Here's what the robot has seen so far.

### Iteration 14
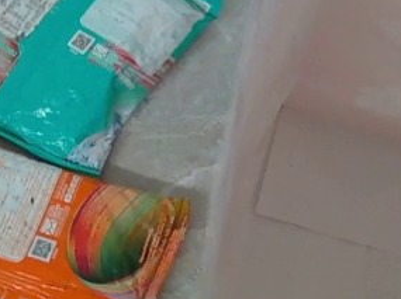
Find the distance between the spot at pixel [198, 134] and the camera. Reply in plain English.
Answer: Looks like 349 millimetres.
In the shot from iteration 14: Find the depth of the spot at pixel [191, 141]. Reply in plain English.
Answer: Looks like 347 millimetres.

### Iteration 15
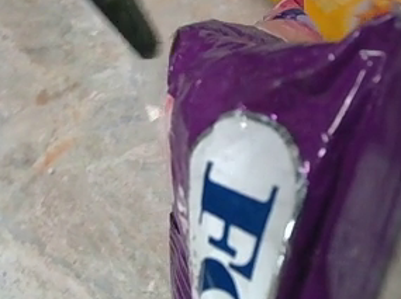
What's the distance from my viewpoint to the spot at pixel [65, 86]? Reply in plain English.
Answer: Roughly 369 millimetres from the viewpoint.
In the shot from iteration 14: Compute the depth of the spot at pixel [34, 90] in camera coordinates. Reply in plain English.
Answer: Its depth is about 324 millimetres.

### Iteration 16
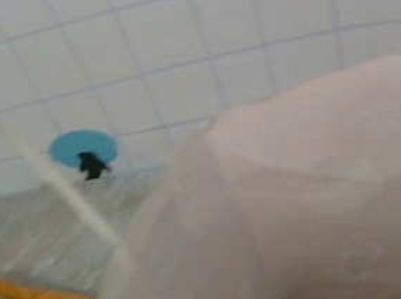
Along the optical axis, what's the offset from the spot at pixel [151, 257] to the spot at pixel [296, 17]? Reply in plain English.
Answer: About 312 millimetres.
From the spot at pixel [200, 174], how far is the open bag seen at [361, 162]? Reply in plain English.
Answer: Roughly 76 millimetres.
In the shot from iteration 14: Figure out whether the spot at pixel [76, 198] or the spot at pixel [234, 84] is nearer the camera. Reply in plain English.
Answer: The spot at pixel [76, 198] is the nearer one.
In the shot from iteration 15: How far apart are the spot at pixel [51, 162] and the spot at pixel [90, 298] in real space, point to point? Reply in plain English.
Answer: I get 88 millimetres.
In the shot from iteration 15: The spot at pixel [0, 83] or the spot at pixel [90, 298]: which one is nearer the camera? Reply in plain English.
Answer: The spot at pixel [90, 298], by the look of it.
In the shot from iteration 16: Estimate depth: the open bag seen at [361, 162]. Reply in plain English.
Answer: About 259 millimetres.
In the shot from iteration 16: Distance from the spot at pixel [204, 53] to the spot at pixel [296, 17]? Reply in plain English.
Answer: About 103 millimetres.
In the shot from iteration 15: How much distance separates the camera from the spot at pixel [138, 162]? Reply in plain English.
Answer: That's 345 millimetres.
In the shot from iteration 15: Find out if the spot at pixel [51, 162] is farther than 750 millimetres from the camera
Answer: nope
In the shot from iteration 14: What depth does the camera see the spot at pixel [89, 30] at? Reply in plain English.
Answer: Its depth is about 330 millimetres.
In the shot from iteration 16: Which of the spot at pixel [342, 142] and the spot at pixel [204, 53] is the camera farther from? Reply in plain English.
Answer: The spot at pixel [204, 53] is more distant.
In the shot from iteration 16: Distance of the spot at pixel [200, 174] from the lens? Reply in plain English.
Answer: About 257 millimetres.
